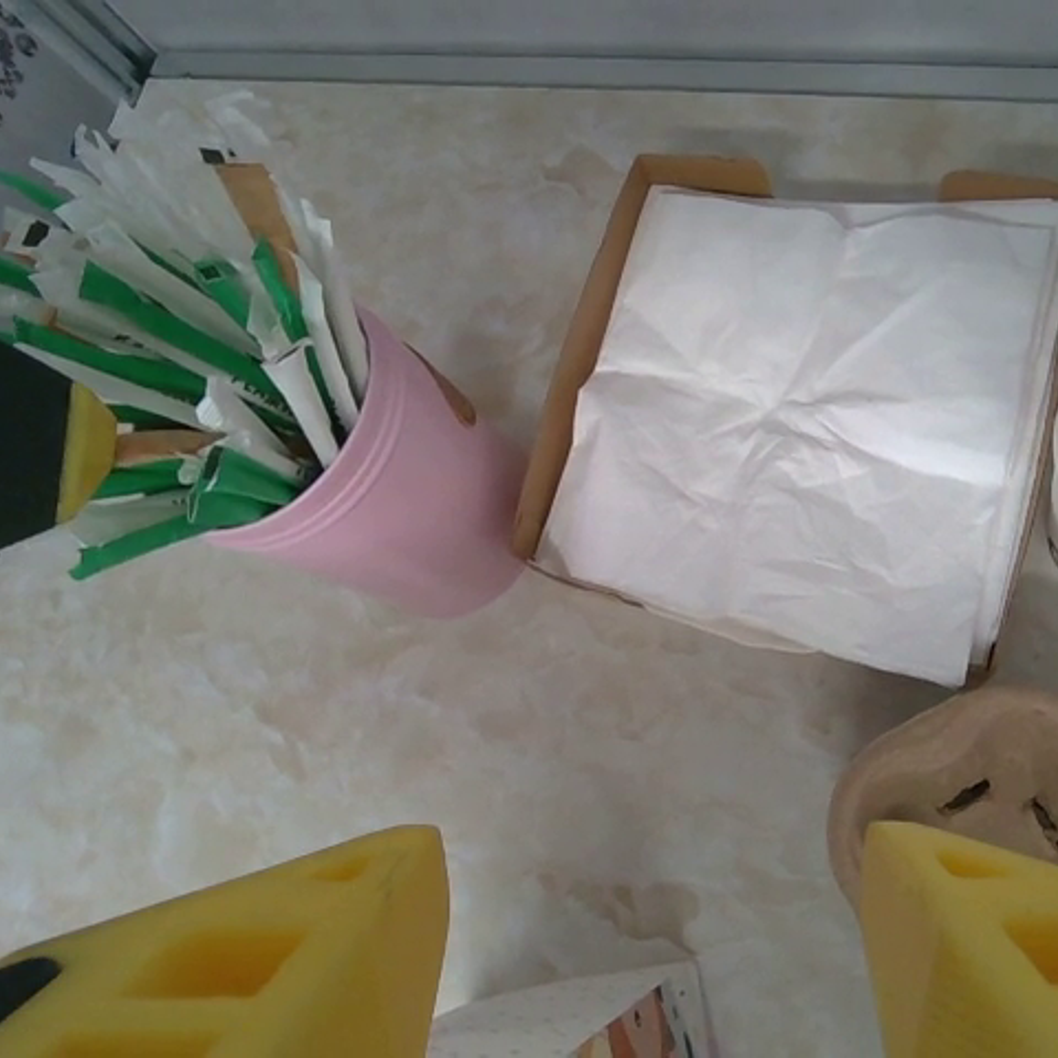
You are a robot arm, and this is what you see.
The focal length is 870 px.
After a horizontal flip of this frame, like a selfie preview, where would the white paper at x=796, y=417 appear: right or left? Left
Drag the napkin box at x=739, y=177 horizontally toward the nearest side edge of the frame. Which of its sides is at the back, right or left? Left
